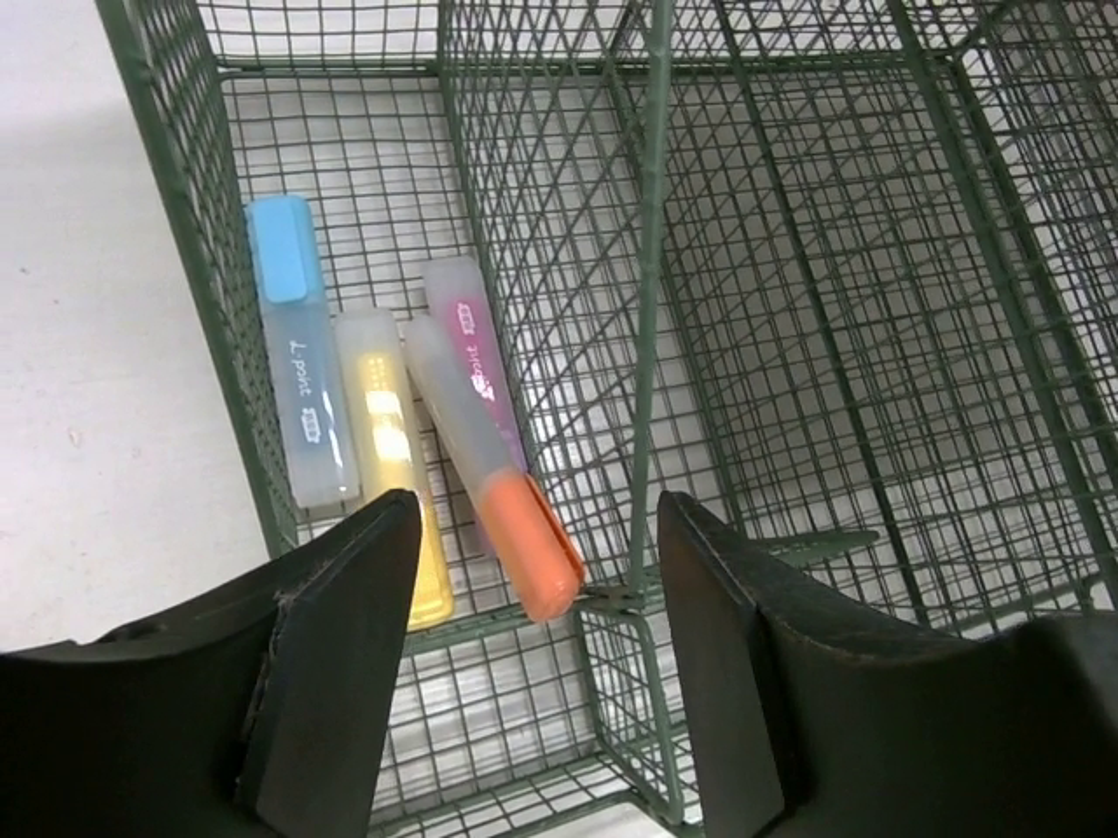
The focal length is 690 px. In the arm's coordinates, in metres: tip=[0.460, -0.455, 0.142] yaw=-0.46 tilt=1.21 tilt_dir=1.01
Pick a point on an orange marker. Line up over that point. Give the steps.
Orange marker: at (542, 563)
Going straight down, the gripper lands at: (490, 543)
Offset right in the image ≈ 0.013 m
Offset up in the image ≈ -0.007 m
Image right, in the arm's axes = (cos(yaw), sin(yaw)) = (cos(-0.46), sin(-0.46)) = (0.896, -0.444)
Image up, in the arm's axes = (-sin(yaw), cos(yaw)) = (0.444, 0.896)
Move = offset right × image right + offset up × image up = 0.013 × (0.896, -0.444) + (-0.007) × (0.444, 0.896) = (0.009, -0.012) m
Goal = tip + move = (0.460, -0.455) + (0.009, -0.012) = (0.469, -0.467) m
Length of the move = √(0.009² + (-0.012)²) = 0.015 m
Lined up before the move (within 0.02 m)? 0.015 < 0.02, so yes
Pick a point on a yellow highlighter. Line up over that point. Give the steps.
Yellow highlighter: at (374, 376)
Going straight down, the gripper lands at: (490, 543)
Offset right in the image ≈ -0.038 m
Offset up in the image ≈ 0.064 m
Image right, in the arm's axes = (cos(yaw), sin(yaw)) = (cos(-0.46), sin(-0.46)) = (0.896, -0.444)
Image up, in the arm's axes = (-sin(yaw), cos(yaw)) = (0.444, 0.896)
Move = offset right × image right + offset up × image up = -0.038 × (0.896, -0.444) + 0.064 × (0.444, 0.896) = (-0.006, 0.074) m
Goal = tip + move = (0.460, -0.455) + (-0.006, 0.074) = (0.454, -0.381) m
Length of the move = √((-0.006)² + 0.074²) = 0.074 m
Lined up before the move (within 0.02 m)? 0.074 ≥ 0.02, so no
